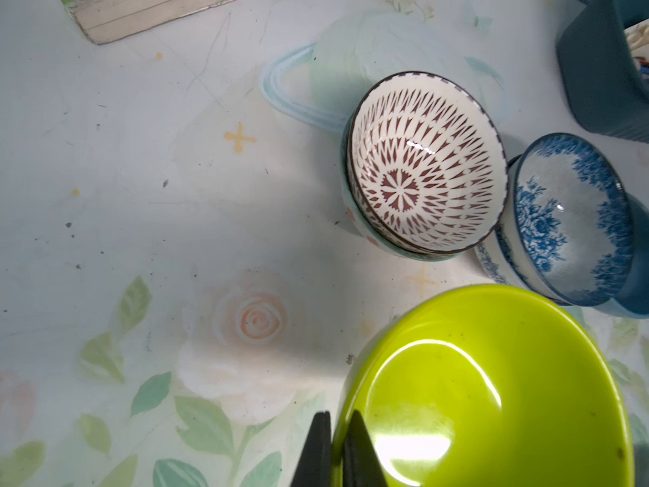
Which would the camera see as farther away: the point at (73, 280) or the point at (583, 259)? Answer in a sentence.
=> That's the point at (583, 259).
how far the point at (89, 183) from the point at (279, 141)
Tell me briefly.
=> Looks like 13.1cm.
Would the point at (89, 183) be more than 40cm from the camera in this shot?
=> no
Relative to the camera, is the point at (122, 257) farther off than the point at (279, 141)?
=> no
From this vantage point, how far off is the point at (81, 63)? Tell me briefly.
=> Looks like 20.7cm.
